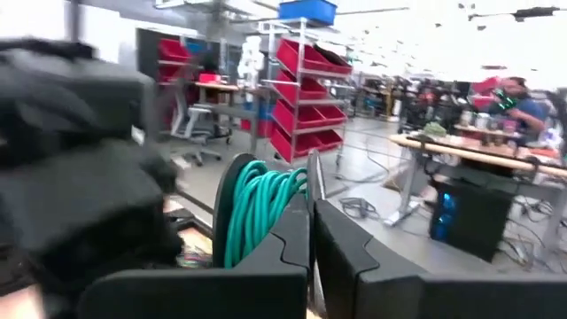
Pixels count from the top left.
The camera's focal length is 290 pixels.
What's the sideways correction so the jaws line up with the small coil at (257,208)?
0.8in left

